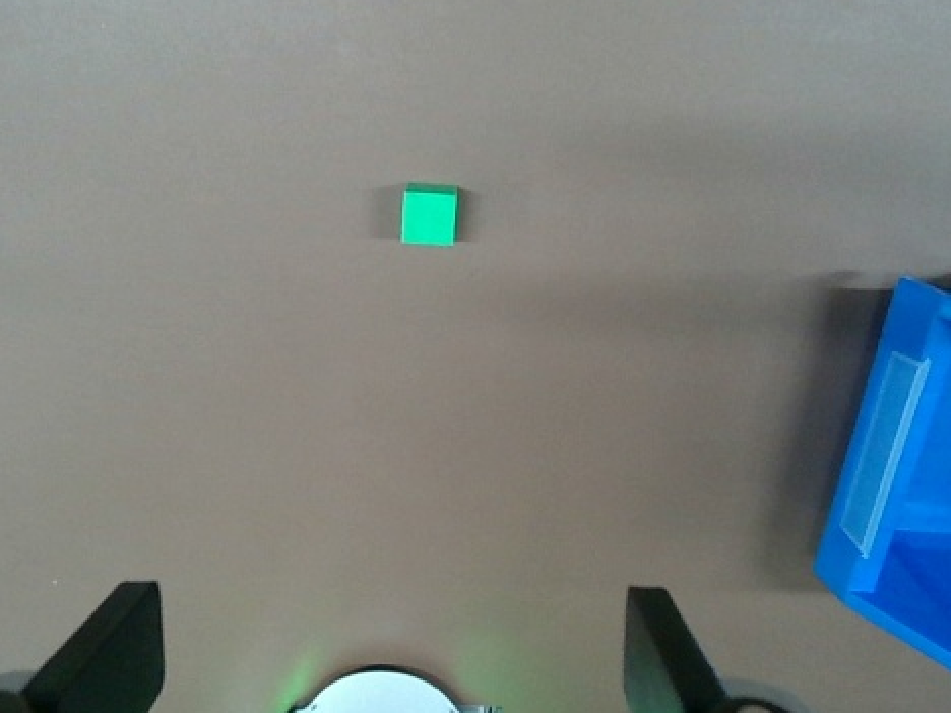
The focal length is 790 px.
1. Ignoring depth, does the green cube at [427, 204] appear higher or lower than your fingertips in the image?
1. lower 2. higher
2
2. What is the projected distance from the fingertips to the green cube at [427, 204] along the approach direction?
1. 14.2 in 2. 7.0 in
1
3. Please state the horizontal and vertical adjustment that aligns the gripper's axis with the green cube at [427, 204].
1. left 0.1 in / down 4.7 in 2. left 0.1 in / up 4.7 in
2
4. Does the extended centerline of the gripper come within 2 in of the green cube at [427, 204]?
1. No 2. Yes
1
